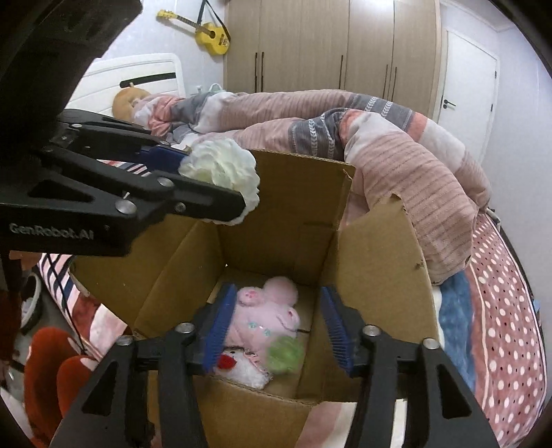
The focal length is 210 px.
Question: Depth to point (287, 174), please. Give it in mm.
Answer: 170

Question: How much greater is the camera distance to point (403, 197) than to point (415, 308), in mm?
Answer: 197

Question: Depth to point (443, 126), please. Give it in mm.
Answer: 1625

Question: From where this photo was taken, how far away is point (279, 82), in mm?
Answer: 1715

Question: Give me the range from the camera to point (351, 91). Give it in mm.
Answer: 1527

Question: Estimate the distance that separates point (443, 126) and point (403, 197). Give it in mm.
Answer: 2494

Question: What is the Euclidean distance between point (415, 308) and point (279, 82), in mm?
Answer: 2252

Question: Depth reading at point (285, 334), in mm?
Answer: 198

